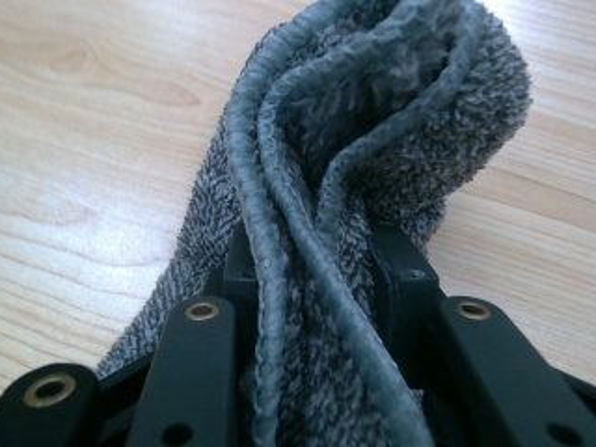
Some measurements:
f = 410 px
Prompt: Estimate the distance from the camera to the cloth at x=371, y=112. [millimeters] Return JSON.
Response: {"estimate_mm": 83}

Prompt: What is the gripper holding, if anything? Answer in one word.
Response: Cloth

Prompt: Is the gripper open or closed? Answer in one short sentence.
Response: The gripper is partly closed, with its fingers gripping something between them.

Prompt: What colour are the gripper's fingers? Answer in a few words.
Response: Black or very dark

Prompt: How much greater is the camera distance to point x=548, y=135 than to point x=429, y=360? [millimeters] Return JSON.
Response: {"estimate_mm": 83}

